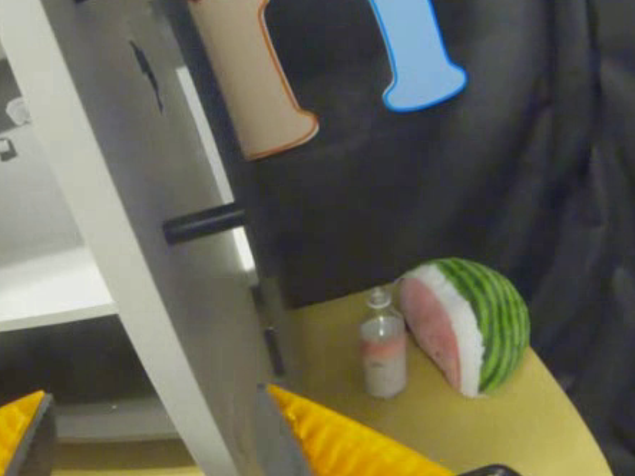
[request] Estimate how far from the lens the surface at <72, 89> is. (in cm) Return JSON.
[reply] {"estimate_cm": 10.2}
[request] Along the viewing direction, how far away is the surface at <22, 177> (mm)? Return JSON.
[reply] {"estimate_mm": 484}
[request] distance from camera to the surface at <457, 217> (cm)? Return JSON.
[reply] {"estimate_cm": 68.3}
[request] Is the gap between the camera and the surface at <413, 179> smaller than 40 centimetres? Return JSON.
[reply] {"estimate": false}
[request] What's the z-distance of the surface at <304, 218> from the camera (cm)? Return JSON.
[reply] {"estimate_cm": 65.5}
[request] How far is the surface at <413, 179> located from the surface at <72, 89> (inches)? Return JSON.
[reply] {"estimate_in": 22.8}
